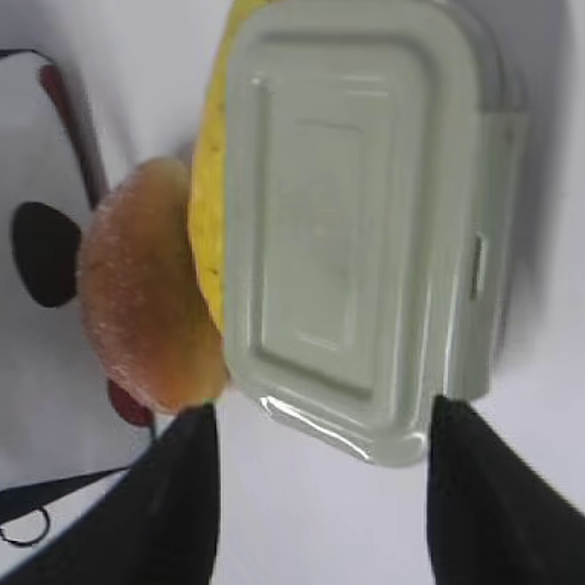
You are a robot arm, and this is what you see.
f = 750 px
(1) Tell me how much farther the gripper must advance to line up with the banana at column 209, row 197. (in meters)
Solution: 0.197
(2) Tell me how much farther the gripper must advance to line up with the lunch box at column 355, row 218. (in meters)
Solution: 0.120
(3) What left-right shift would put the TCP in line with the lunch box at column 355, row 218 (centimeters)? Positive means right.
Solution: 1.3
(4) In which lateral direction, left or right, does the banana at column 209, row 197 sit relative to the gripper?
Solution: left
